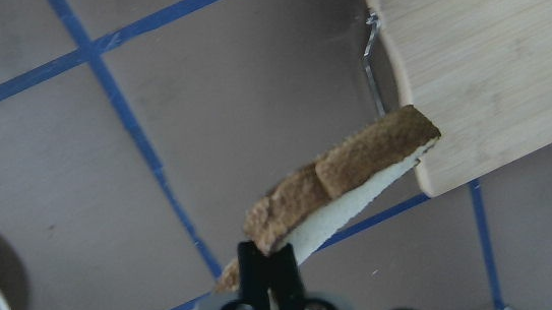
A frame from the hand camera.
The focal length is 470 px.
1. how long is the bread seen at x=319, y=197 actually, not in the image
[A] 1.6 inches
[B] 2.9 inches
B
